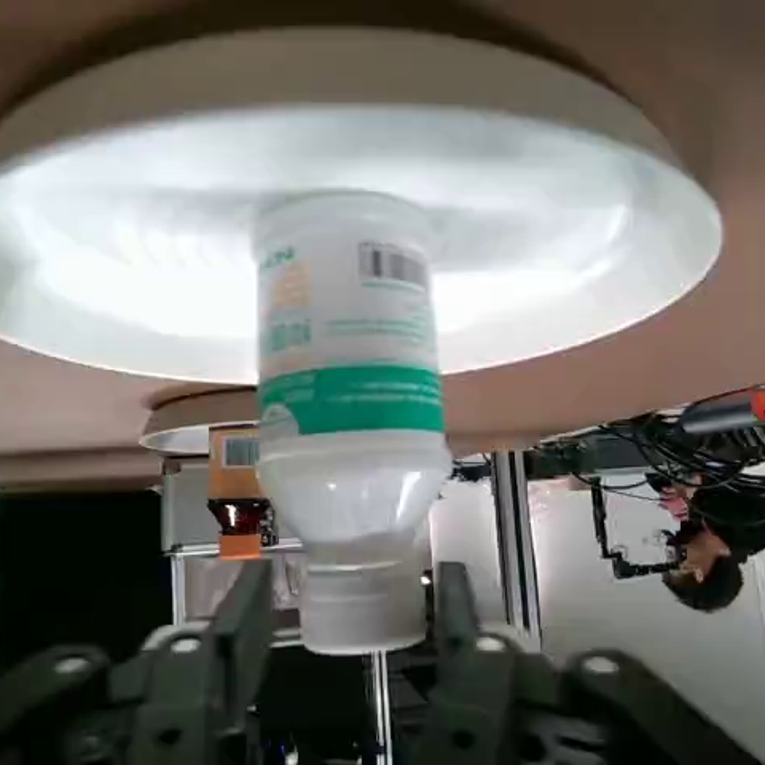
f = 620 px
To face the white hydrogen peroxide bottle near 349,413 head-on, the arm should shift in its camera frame up.
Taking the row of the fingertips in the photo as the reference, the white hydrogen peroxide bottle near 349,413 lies above it.
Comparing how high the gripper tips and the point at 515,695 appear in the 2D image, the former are higher.
